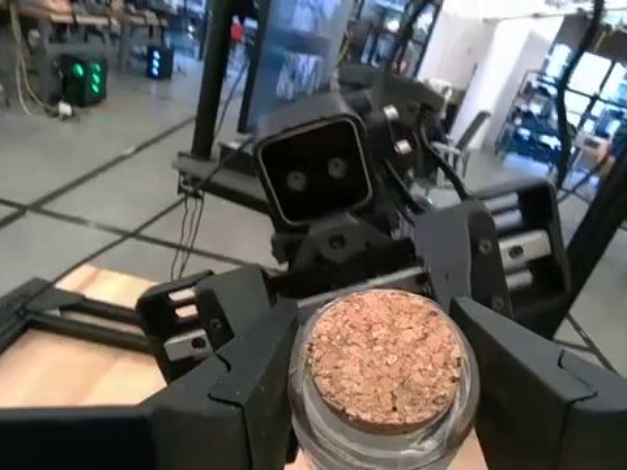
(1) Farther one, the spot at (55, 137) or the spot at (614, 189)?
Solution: The spot at (55, 137)
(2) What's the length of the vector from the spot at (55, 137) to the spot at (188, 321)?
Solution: Approx. 391.8 centimeters
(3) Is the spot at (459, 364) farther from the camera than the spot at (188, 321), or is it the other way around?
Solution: The spot at (188, 321)
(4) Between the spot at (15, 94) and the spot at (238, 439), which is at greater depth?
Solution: The spot at (15, 94)
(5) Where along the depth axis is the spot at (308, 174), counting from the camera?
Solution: Approx. 18.8 centimeters
